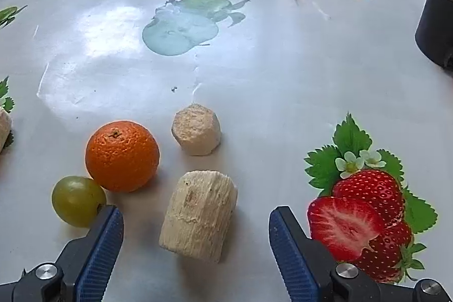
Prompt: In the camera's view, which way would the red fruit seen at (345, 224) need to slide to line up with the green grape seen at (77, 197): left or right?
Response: Left

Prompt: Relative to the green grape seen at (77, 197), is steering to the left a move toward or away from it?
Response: Toward

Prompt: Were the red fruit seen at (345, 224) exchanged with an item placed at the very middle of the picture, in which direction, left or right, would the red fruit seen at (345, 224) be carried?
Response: Left

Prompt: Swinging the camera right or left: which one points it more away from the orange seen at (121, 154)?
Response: Right

